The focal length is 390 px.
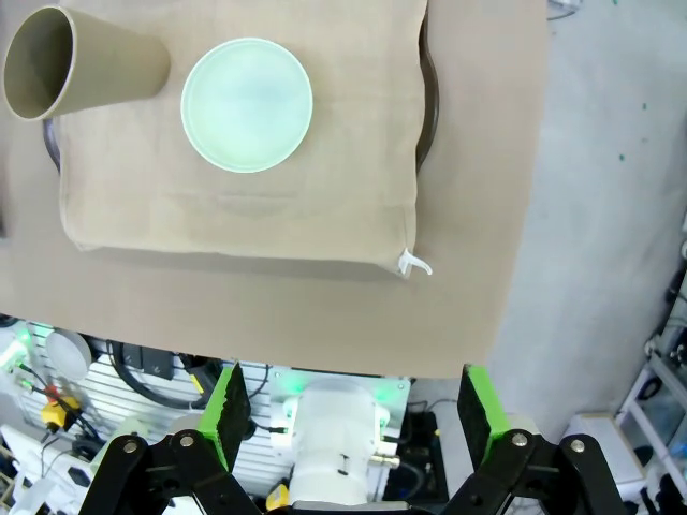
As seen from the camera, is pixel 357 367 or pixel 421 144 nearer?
pixel 421 144

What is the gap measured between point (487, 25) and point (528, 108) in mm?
91

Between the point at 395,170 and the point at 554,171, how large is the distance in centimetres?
111.4

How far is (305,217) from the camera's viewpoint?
1.230 feet

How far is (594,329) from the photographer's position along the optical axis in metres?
1.437

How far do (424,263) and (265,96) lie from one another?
228 millimetres

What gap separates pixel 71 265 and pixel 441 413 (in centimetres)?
159.8

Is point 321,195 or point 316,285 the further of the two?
point 316,285

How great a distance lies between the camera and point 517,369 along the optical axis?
5.029 feet

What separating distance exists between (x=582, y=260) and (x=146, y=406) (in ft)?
4.944

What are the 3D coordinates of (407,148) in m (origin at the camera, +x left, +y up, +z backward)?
(-0.057, 0.108, -0.346)

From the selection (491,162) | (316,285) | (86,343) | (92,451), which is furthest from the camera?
(92,451)

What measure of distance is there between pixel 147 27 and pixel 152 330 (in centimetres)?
36.4

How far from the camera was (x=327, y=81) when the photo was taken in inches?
13.00

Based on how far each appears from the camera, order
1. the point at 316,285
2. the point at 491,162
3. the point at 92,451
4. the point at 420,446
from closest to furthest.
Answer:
the point at 491,162 < the point at 316,285 < the point at 92,451 < the point at 420,446

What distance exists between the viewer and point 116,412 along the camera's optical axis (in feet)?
2.444

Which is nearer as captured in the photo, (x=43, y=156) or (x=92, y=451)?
(x=43, y=156)

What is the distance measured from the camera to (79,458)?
76.0 centimetres

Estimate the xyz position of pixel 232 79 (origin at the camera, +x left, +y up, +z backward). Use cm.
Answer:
(9.7, 15.9, -29.9)

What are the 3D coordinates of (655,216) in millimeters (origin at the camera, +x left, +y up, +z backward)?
(-1260, 200, -1222)

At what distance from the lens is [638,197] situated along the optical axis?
3.947ft

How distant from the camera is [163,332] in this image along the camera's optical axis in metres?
0.457

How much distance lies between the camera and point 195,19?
12.16 inches
